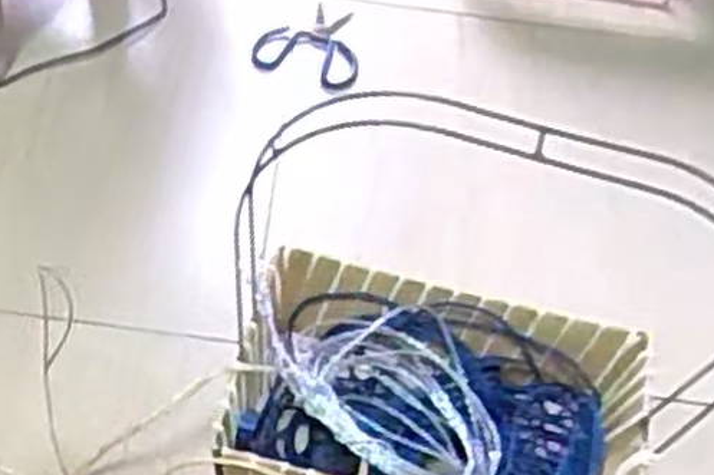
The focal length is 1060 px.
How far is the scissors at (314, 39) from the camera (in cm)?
133.1
